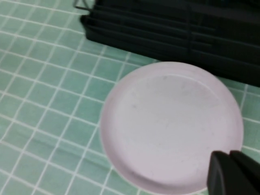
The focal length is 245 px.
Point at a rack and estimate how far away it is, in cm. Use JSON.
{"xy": [162, 36], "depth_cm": 41.8}
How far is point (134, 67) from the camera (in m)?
0.415
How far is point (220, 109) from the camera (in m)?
0.352
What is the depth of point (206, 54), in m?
0.384
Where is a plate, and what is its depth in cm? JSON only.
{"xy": [170, 126], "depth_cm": 36.2}
